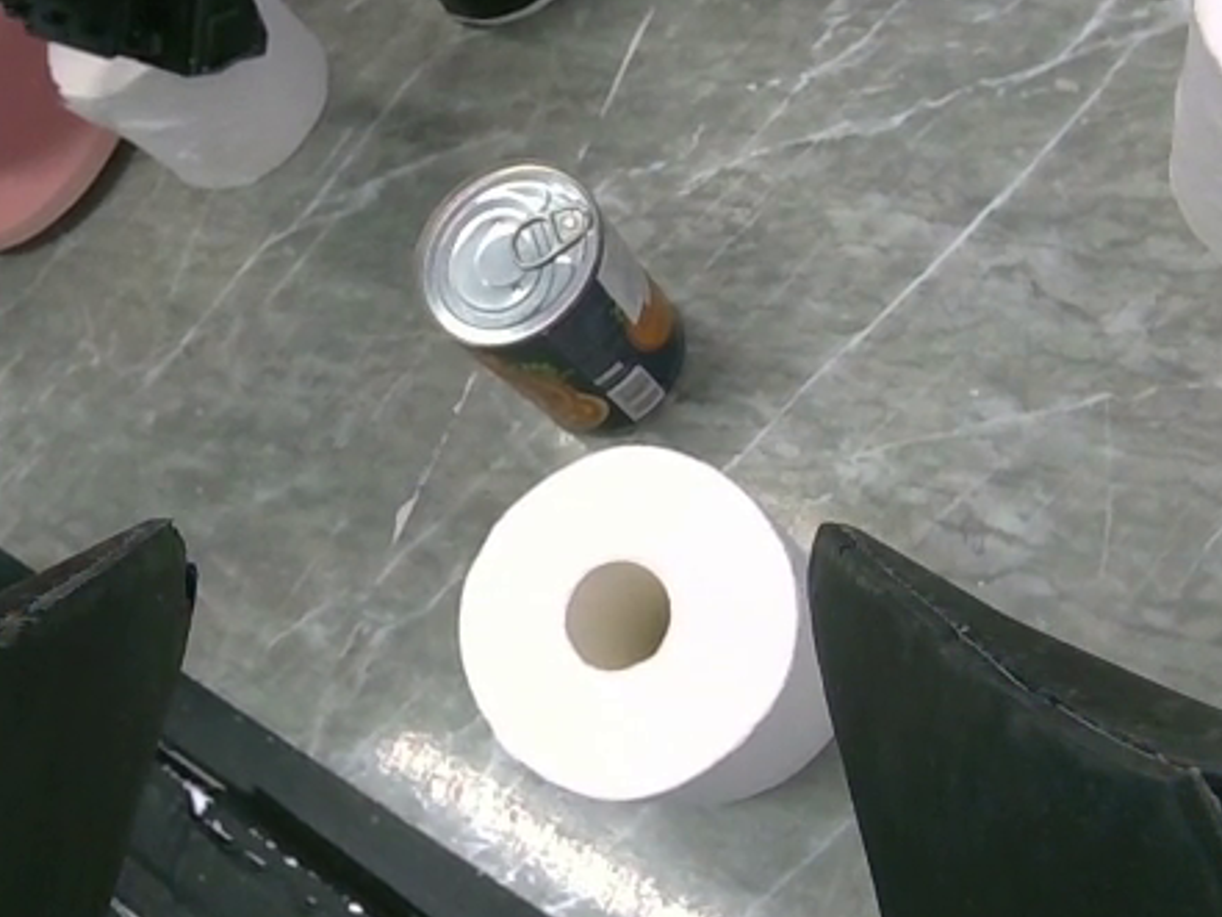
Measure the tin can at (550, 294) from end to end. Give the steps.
True span ≈ 12.2 cm
Endpoints: (452, 196), (660, 403)
Span in pixels = sqrt((660 - 452)^2 + (403 - 196)^2) = 293 px
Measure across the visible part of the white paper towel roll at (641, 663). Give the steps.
True span ≈ 10.8 cm
Endpoints: (608, 452), (663, 797)
Span in pixels = sqrt((663 - 608)^2 + (797 - 452)^2) = 349 px
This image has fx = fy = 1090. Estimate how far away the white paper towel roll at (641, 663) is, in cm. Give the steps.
Distance = focal length * true span / span in pixels = 1090 * 10.8 / 349 = 33.7 cm
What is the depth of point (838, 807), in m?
0.39
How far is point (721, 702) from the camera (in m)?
0.32
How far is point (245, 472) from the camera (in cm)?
55.6
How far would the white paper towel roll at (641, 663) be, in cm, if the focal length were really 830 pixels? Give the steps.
Distance = focal length * true span / span in pixels = 830 * 10.8 / 349 = 25.7 cm
